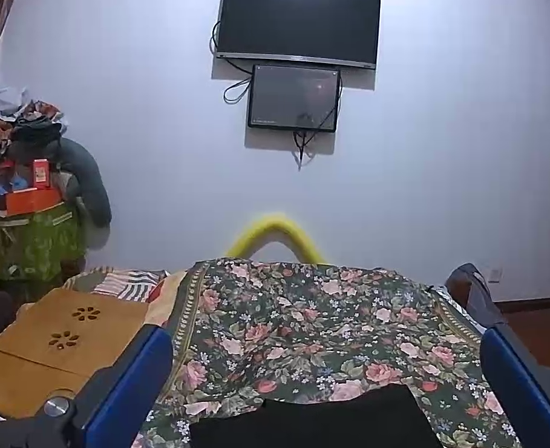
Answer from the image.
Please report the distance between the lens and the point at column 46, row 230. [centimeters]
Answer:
137.3 cm
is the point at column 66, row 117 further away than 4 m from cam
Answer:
No
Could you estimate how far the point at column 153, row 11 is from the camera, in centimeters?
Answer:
153.1 cm
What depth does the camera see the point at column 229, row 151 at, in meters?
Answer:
1.695 m
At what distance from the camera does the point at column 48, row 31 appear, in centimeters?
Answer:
153.1 cm
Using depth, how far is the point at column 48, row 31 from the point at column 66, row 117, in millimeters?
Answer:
514 mm
